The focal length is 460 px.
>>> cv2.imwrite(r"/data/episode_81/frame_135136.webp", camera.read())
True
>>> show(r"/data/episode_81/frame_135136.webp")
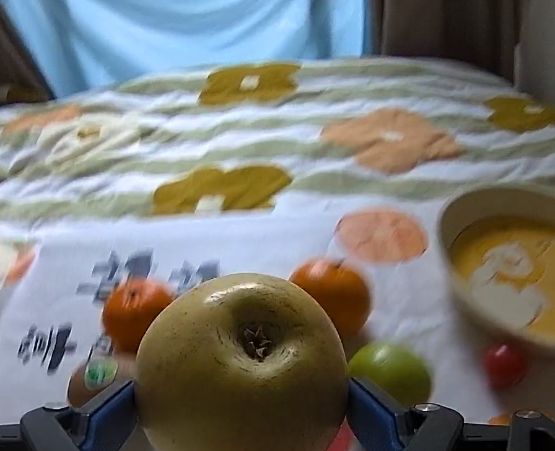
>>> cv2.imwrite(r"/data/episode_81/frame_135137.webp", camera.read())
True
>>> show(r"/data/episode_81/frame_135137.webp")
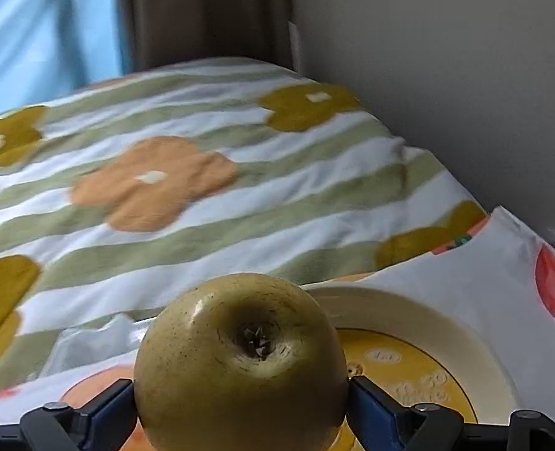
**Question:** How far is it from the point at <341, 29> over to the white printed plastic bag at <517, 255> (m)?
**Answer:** 0.992 m.

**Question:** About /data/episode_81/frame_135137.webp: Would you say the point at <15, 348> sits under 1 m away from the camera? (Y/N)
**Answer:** Y.

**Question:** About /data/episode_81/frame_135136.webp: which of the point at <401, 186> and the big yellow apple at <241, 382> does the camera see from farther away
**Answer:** The point at <401, 186>.

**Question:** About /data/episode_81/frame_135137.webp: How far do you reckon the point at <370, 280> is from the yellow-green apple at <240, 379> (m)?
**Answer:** 0.260 m.

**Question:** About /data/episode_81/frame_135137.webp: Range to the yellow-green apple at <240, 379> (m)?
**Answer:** 0.109 m.

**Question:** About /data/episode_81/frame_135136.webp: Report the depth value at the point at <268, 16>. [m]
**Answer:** 1.533 m.

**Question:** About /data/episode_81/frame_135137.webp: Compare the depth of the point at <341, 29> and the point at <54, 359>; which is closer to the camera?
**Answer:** The point at <54, 359>.

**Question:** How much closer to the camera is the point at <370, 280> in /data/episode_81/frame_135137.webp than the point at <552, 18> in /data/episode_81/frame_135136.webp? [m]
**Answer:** 0.758 m.

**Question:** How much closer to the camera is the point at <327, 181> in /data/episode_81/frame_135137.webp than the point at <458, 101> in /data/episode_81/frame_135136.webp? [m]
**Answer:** 0.320 m.

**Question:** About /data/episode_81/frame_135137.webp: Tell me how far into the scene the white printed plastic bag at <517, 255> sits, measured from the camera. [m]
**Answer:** 0.353 m.

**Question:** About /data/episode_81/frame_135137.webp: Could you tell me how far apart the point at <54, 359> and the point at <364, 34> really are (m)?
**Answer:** 1.038 m.

